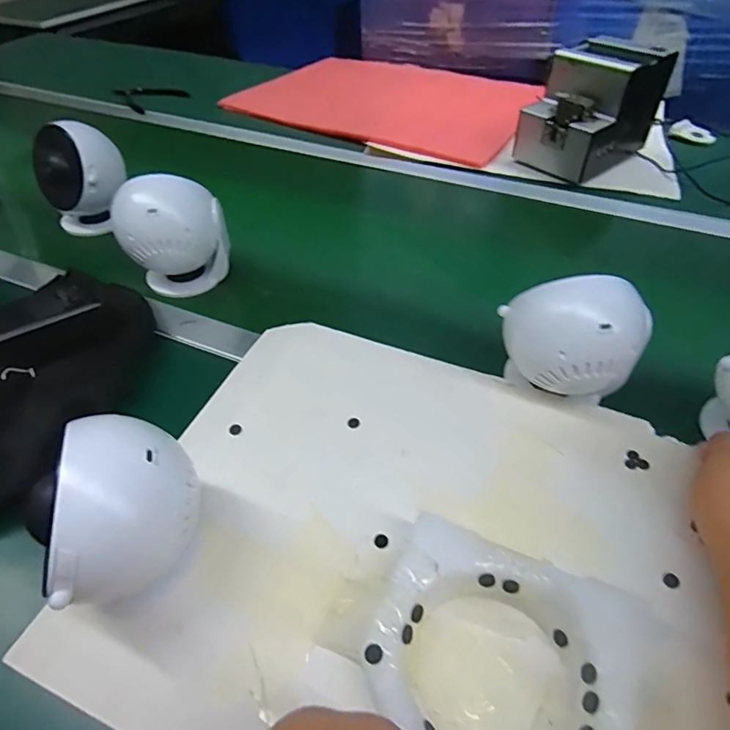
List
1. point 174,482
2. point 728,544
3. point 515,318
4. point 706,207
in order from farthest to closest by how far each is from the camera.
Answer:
point 706,207
point 515,318
point 728,544
point 174,482

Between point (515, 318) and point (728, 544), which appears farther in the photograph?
point (515, 318)

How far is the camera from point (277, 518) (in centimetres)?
37.7

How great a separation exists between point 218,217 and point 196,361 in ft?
0.547

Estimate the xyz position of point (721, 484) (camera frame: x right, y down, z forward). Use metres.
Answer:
(0.249, 0.083, 0.343)

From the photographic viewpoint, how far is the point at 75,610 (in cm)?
32.7

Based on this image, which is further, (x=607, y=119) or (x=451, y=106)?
(x=451, y=106)

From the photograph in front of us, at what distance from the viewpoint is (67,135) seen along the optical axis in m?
0.589

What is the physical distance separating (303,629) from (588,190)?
2.305 feet

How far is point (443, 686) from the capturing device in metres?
0.297

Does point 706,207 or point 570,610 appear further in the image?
point 706,207

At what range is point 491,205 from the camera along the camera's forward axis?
1101mm

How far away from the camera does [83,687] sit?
11.91 inches

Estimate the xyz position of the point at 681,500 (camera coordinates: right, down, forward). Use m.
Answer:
(0.238, 0.102, 0.370)

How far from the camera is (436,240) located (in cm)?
118.3

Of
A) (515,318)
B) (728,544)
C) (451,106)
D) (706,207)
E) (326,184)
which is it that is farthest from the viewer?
(326,184)

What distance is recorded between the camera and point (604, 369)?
37.5 centimetres

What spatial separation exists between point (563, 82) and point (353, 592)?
0.742 meters

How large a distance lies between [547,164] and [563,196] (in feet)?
0.201

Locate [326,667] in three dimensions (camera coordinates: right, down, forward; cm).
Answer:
(-2.3, 18.3, 29.8)

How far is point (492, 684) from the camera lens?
0.969 feet

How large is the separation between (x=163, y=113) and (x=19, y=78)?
1.864ft

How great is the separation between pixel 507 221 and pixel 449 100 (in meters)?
0.283
